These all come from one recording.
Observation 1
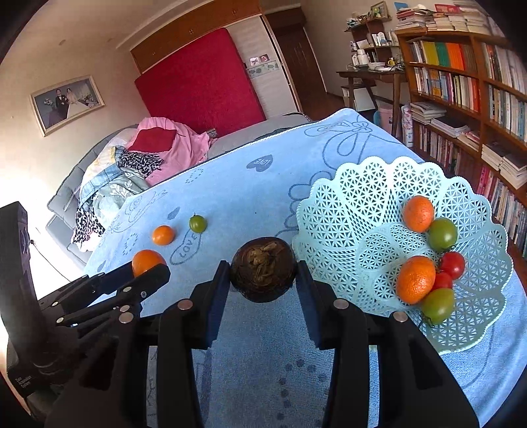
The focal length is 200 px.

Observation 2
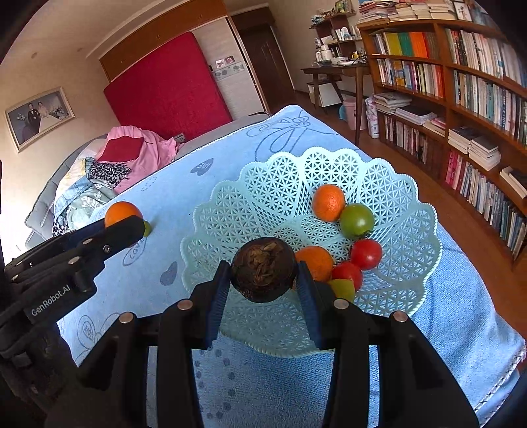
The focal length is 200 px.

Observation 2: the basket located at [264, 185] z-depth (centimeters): 24.0
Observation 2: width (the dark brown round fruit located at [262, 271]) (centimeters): 4.1
